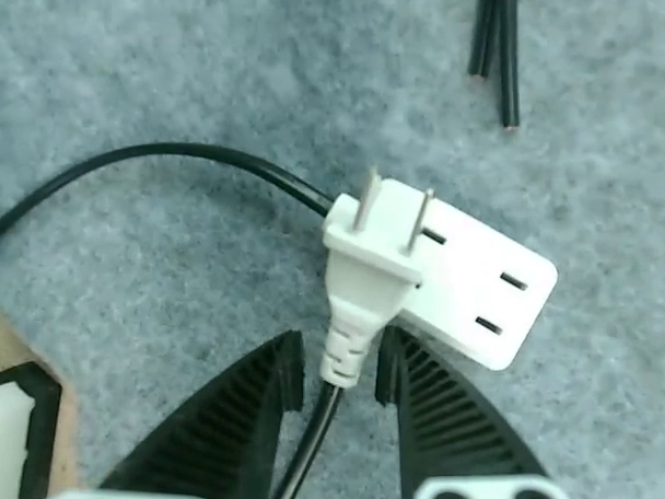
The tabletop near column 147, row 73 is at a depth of 14.7 centimeters.
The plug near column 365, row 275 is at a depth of 10.9 centimeters.
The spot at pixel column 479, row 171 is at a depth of 13.4 centimeters.
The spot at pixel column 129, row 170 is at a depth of 14.8 centimeters.
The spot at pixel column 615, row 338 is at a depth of 12.9 centimeters.
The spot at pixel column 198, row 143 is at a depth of 14.1 centimeters.
